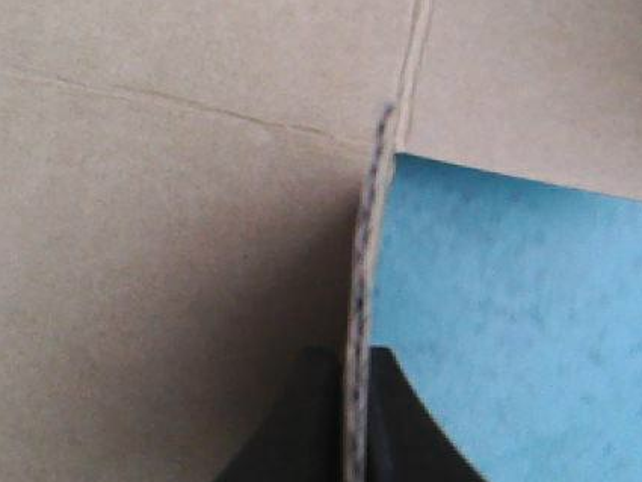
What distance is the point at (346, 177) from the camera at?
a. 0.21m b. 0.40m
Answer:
a. 0.21m
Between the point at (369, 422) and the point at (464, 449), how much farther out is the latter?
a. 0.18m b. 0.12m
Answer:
b. 0.12m
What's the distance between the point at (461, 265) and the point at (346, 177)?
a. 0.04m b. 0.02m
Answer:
a. 0.04m
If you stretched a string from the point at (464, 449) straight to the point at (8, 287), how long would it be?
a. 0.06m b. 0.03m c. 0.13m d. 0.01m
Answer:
c. 0.13m
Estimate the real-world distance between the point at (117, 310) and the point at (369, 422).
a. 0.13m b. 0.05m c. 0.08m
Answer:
a. 0.13m
